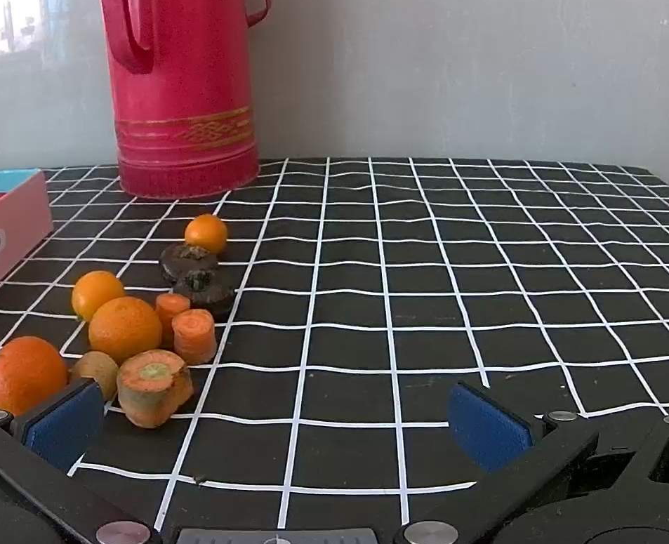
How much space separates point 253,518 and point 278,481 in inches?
0.85

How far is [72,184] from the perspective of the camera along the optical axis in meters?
0.544

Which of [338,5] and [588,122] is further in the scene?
[588,122]

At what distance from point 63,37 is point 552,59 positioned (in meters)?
0.613

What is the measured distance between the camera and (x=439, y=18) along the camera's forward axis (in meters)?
0.552

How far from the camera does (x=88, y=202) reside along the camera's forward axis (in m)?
0.491

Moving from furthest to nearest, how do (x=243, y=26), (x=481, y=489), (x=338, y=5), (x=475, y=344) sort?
(x=338, y=5) → (x=243, y=26) → (x=475, y=344) → (x=481, y=489)

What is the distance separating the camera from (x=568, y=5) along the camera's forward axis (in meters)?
0.536

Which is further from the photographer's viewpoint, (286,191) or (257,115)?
(257,115)

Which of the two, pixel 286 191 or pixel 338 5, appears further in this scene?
pixel 338 5

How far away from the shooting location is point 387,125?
2.001ft

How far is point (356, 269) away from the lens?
1.215ft

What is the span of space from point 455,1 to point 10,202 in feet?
1.680

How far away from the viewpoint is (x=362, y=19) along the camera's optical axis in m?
0.555

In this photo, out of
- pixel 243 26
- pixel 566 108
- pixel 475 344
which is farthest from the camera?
pixel 566 108

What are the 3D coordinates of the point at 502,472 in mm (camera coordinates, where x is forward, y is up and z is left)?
(73, -30, -26)

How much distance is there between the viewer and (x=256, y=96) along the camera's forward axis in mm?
595

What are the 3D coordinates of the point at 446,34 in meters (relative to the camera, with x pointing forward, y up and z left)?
(0.560, 0.273, -0.137)

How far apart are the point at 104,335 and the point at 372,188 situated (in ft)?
1.080

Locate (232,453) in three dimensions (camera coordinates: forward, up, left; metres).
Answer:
(0.218, -0.080, 0.043)

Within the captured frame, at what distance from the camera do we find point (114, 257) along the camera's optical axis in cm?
38.3

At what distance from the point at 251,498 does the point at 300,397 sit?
0.065 meters

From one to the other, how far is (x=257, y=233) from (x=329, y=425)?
8.71 inches
